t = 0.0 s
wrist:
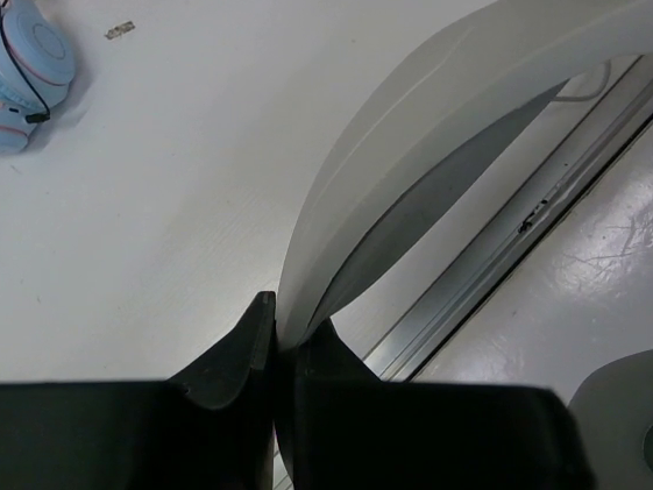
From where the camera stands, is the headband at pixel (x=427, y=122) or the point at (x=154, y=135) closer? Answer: The headband at pixel (x=427, y=122).
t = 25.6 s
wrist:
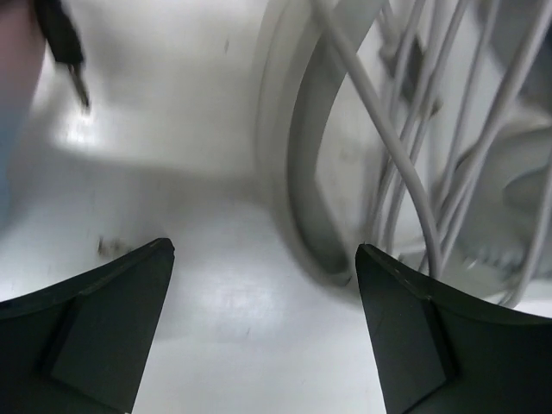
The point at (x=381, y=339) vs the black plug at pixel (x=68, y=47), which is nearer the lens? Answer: The black plug at pixel (x=68, y=47).
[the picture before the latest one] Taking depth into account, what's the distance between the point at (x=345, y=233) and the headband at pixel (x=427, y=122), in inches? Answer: 1.0 inches.
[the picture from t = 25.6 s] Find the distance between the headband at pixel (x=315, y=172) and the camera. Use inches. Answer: 6.6 inches.
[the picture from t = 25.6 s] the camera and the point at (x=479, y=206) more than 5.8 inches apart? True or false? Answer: True.
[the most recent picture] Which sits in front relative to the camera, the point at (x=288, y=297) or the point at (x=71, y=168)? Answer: The point at (x=71, y=168).
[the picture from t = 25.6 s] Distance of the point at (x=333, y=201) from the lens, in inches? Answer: 7.0 inches.
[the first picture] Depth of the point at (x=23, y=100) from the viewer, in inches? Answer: 15.6 inches.
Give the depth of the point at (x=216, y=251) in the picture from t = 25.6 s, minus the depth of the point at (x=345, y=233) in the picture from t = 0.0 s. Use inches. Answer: 2.9 inches.
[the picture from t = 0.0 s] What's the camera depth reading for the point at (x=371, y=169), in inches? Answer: 3.4 inches.
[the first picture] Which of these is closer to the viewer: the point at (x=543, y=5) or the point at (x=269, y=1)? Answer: The point at (x=543, y=5).
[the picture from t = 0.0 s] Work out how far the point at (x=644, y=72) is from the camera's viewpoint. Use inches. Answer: 15.3 inches.
